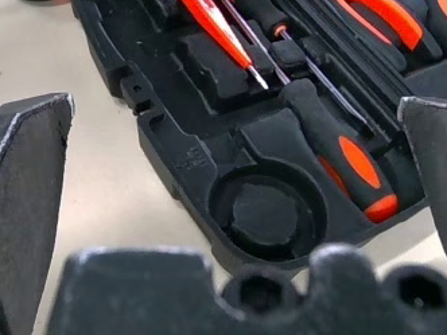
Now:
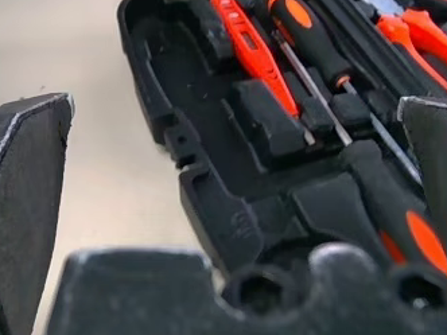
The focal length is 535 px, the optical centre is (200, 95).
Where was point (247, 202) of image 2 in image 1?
[200, 139]
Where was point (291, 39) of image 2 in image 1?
out of view
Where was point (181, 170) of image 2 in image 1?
[138, 115]
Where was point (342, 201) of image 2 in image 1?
[285, 131]
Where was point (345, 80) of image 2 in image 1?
[282, 29]
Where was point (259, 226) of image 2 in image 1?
[212, 158]
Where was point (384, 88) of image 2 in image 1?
[317, 34]
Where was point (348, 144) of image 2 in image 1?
[286, 84]
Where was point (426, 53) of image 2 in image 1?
[352, 1]
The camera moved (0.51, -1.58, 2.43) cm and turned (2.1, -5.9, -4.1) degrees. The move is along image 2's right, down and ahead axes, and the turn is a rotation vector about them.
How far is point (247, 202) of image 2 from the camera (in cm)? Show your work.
Same point in image 1: (200, 139)
Lens distortion: small
Corrected for the turn = (200, 139) rotated by (-2.1, 5.9, 4.1) degrees = (251, 161)
Shift in y = 161 - 202 = -41 px
Pixels from centre = 161 - 95 = 66 px
Depth = (focal length * move down - pixels from centre * move ahead) / shift = (535 * (-1.58) - 66 * 2.43) / (-41) = (-845.3 - 160.38) / (-41) = -1005.68 / (-41) = 24.5 cm
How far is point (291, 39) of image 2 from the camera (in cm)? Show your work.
Same point in image 1: out of view, so can't triangulate
Estimated depth ~ 33.4 cm
